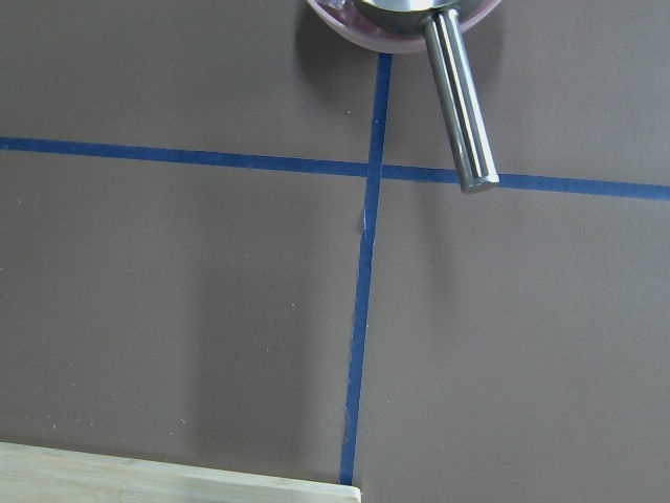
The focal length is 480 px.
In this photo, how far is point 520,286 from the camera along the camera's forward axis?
349 mm

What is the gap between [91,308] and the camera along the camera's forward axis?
1.232 ft

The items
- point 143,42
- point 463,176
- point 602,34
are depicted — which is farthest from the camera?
point 143,42

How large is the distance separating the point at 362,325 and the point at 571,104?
0.217 m

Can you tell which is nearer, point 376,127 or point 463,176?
point 463,176

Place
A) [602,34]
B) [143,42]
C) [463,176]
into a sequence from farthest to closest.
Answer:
1. [143,42]
2. [602,34]
3. [463,176]

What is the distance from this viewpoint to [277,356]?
0.365 meters

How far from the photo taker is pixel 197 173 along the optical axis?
366mm

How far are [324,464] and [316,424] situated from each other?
1.20 inches

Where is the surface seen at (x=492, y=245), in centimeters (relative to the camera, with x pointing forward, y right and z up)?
(35.0, 11.3, 0.3)

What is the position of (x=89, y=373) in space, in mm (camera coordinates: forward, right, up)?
(377, -192, -96)

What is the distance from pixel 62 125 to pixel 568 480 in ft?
1.520

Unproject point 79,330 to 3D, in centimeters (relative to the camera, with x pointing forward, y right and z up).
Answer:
(37.7, -20.1, -6.3)

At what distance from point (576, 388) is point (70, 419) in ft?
1.260

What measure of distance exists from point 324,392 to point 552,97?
0.270 metres

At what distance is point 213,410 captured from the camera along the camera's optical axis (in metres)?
0.370

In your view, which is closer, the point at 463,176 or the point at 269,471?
the point at 463,176

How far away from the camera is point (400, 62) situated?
352mm

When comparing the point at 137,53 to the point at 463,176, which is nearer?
the point at 463,176

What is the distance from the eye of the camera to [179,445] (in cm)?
37.3

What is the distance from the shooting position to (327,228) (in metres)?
0.359

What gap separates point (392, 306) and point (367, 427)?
0.301 feet

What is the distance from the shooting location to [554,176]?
34.6cm
